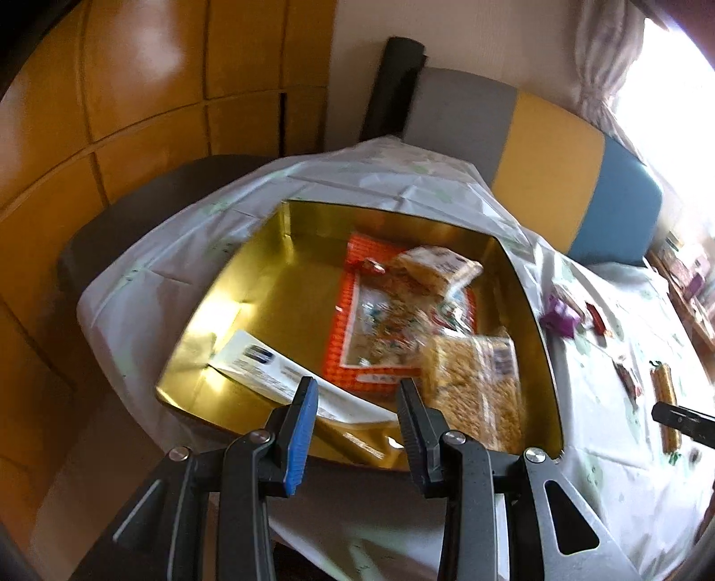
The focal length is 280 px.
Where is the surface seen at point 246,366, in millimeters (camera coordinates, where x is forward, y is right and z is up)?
(200, -84, -43)

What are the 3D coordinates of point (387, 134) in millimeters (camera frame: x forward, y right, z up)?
(938, 133, 715)

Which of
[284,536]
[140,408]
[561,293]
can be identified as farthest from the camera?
[561,293]

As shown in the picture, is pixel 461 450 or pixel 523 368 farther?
pixel 523 368

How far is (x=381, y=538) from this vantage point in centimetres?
13.0

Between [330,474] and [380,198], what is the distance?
1.337 ft

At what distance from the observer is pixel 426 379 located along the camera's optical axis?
0.613ft

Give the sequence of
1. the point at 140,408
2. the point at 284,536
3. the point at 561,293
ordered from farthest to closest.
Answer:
the point at 561,293, the point at 140,408, the point at 284,536

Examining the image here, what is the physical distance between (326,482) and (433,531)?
0.081 m

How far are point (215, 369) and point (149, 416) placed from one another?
7.6cm

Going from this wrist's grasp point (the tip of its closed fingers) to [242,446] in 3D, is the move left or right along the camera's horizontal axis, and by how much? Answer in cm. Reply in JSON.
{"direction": "left", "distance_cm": 3.3}

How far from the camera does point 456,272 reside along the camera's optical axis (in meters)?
0.248

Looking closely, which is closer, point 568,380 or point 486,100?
point 568,380

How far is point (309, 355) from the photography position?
226 millimetres

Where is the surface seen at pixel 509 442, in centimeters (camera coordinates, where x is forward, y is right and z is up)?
(15.4, 10.8, -9.1)

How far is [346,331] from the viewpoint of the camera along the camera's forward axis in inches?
9.17

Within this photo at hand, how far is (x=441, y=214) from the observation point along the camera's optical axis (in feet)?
1.377

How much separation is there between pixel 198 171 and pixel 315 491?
0.702 metres

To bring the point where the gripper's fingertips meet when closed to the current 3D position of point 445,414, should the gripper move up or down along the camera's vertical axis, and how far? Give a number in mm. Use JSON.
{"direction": "down", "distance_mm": 33}

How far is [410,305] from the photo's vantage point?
0.249 meters

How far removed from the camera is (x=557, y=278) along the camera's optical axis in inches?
12.90

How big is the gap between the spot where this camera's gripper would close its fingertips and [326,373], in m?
0.081

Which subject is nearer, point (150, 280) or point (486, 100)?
point (150, 280)

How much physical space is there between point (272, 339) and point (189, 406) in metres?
0.093

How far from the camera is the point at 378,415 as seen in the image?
0.577 ft

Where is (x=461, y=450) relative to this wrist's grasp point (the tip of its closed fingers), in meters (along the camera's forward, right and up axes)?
(-0.065, 0.030, -0.004)

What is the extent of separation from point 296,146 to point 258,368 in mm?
1206
